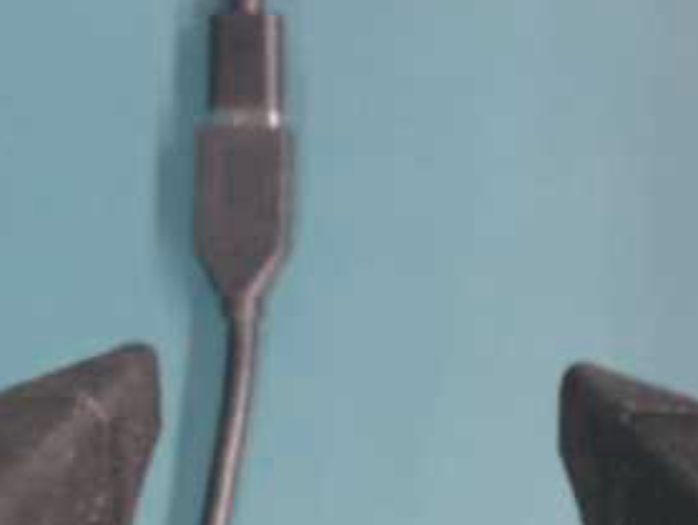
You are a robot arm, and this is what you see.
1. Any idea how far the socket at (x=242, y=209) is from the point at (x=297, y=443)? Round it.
~5 centimetres
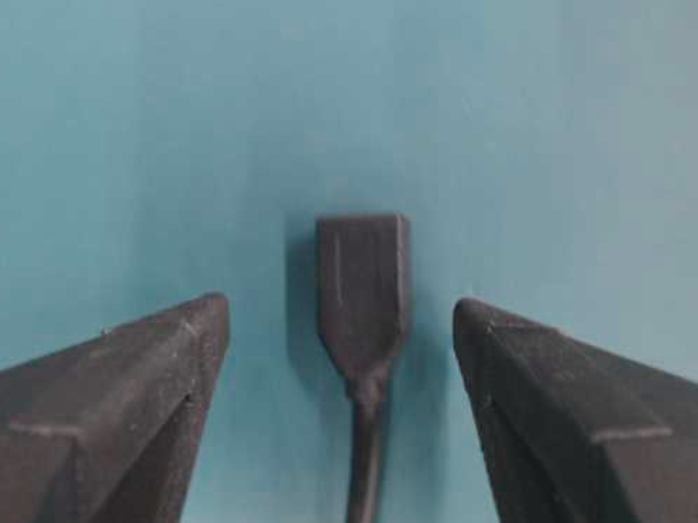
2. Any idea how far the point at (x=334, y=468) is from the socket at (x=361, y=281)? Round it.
~4 centimetres
